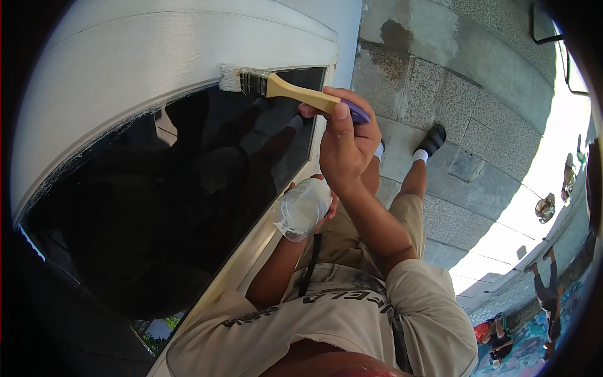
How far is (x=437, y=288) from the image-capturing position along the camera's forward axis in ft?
0.721

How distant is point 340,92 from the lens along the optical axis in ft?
0.583

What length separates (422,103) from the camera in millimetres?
863

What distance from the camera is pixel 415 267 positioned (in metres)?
0.281

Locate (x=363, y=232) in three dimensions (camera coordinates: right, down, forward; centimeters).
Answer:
(10.5, 8.3, 33.7)

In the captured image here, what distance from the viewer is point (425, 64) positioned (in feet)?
2.406

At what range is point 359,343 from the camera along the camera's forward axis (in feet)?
0.499

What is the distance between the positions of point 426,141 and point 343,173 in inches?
38.01

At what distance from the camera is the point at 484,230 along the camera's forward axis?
1060 millimetres

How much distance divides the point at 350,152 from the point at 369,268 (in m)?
0.375

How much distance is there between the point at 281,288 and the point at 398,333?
312mm

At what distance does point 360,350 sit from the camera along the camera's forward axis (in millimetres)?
143

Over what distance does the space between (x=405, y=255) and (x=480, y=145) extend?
1.028m

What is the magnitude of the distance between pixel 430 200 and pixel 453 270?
3.428 feet

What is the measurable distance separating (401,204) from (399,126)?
23.83 inches

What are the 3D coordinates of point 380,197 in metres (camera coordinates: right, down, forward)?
(0.529, 0.075, 1.318)

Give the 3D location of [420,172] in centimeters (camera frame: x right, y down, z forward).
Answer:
(54.0, -6.7, 80.3)

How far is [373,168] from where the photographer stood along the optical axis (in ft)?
2.899
